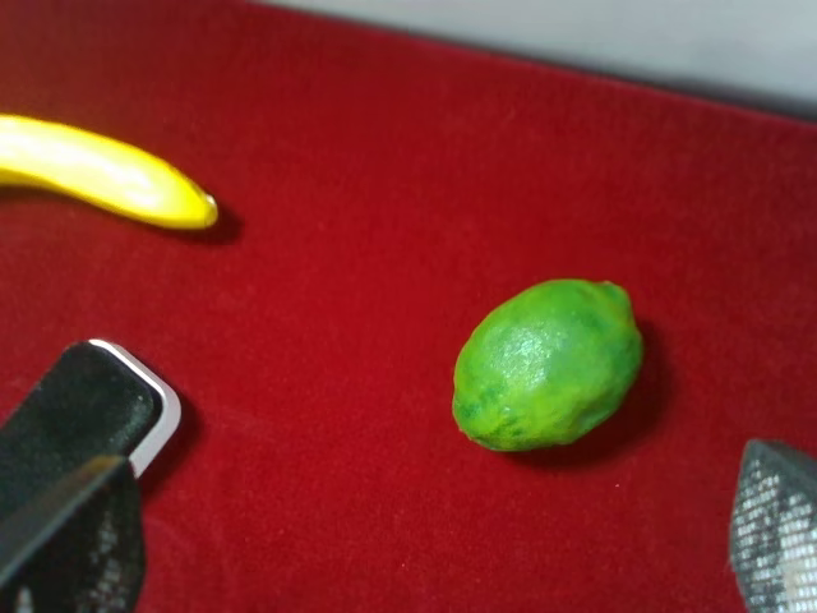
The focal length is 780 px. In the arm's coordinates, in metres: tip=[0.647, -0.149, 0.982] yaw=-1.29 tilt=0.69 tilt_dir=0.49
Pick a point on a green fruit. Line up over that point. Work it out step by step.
Green fruit: pixel (549, 364)
Spot straight below the gripper: (487, 521)
Offset right in the picture ≈ 0.028 m
Offset up in the picture ≈ 0.058 m
Picture right, in the arm's axes = (cos(yaw), sin(yaw)) = (cos(-1.29), sin(-1.29)) = (0.277, -0.961)
Picture up, in the arm's axes = (-sin(yaw), cos(yaw)) = (0.961, 0.277)
Move = offset right * picture right + offset up * picture up = 0.028 * (0.277, -0.961) + 0.058 * (0.961, 0.277) = (0.063, -0.011) m
Target = tip + move = (0.647, -0.149) + (0.063, -0.011) = (0.710, -0.160) m
Length of the move = sqrt(0.063^2 + (-0.011)^2) = 0.064 m
Lined up before moving (within 0.02 m)? 0.064 >= 0.02, so no
